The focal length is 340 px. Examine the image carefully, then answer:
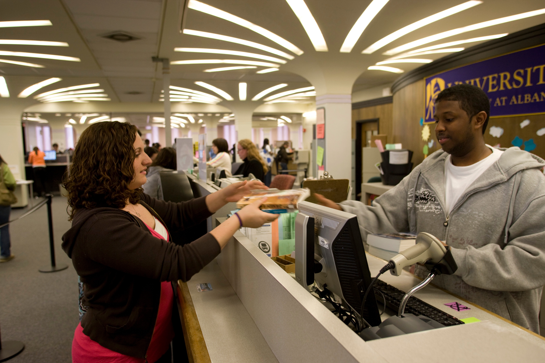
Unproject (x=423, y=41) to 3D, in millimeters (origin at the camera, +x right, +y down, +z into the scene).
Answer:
(2880, -2662, 6438)

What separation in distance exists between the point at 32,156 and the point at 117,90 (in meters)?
3.61

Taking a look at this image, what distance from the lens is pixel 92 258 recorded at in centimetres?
119

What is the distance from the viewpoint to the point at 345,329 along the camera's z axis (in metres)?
0.79

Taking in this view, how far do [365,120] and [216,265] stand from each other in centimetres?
1045

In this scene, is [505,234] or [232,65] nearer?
[505,234]

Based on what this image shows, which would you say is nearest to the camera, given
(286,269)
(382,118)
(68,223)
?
(286,269)

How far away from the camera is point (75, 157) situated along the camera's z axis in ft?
4.32

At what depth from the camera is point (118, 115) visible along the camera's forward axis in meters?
20.6

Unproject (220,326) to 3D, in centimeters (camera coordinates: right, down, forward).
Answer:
(-21, 59, 137)

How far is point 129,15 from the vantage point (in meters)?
4.67

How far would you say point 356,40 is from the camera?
6.07 metres

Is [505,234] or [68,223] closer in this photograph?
[505,234]

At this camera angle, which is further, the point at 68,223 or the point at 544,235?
the point at 68,223

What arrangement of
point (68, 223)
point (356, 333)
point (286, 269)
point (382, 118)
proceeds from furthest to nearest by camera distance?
1. point (382, 118)
2. point (68, 223)
3. point (286, 269)
4. point (356, 333)

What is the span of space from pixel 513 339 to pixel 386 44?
6.49 m

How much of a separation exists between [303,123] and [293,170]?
273 inches

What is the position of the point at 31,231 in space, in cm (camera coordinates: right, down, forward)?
(-481, 101, 676)

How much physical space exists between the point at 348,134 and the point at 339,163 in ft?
2.29

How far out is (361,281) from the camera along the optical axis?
1.10 m

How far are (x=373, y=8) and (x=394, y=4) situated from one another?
30cm

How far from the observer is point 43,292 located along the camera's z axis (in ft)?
12.7

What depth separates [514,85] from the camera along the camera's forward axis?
4.05 meters
